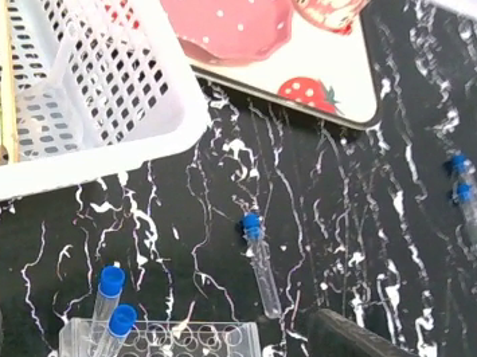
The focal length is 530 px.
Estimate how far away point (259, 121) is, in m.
0.501
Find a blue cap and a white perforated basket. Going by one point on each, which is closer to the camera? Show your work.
Blue cap: at (122, 320), depth ≈ 28.0 cm
White perforated basket: at (110, 98), depth ≈ 38.4 cm
Compare the depths: 28.0 < 38.4
Answer: blue cap
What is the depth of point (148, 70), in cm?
35.3
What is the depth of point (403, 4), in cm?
70.0
